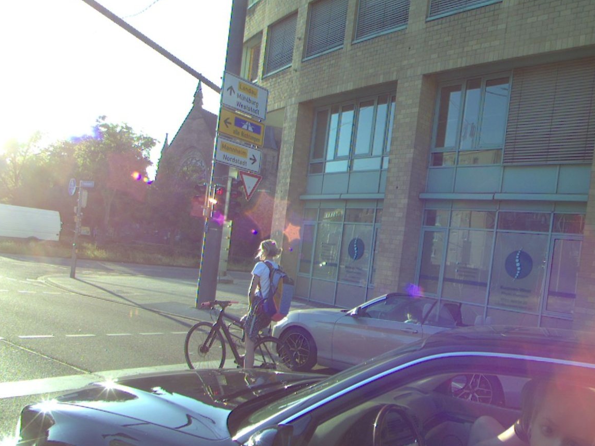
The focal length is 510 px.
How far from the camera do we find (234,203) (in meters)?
23.7

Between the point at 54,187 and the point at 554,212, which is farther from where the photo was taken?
the point at 54,187

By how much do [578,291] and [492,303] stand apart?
7.95 ft

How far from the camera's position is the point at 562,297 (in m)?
11.7

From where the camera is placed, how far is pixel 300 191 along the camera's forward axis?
18880 mm

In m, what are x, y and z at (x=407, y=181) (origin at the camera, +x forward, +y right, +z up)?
(14.39, 3.11, 1.11)

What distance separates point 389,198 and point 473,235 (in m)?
2.60

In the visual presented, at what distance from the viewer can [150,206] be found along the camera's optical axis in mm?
67708

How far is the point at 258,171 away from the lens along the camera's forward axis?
14350mm

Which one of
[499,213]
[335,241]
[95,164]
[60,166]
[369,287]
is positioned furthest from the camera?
[60,166]

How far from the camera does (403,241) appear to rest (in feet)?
46.7

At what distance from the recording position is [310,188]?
61.9 ft

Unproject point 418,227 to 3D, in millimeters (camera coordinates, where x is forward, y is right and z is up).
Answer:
(14587, 3499, -132)

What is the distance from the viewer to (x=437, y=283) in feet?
46.3

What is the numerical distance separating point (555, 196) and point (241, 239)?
220 feet

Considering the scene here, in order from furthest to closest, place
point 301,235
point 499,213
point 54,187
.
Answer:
point 54,187 → point 301,235 → point 499,213

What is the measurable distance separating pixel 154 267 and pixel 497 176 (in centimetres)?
2505

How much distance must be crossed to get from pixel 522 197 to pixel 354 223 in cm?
812

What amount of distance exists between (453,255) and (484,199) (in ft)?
5.71

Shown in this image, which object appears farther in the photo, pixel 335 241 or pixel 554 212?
pixel 335 241

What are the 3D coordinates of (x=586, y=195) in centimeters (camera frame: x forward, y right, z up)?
(1145, 664, 61)

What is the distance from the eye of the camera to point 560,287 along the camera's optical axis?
1181 centimetres

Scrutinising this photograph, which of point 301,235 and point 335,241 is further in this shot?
point 301,235
